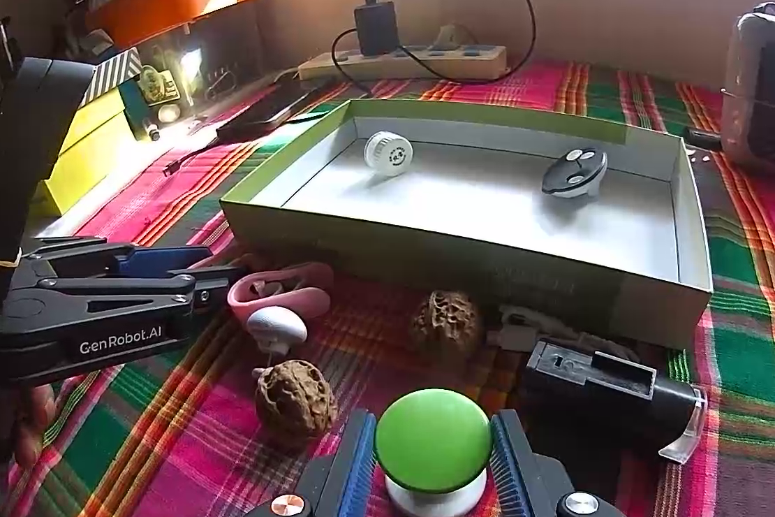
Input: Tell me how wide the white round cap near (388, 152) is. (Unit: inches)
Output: around 1.2 in
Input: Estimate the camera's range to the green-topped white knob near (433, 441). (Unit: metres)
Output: around 0.114 m
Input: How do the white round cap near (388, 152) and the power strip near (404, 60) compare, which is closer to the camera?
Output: the white round cap
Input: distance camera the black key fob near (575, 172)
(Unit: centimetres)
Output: around 22.4 cm
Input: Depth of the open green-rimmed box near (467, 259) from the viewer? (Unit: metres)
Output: around 0.172 m
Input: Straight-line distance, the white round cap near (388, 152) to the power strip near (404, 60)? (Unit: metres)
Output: around 0.250 m
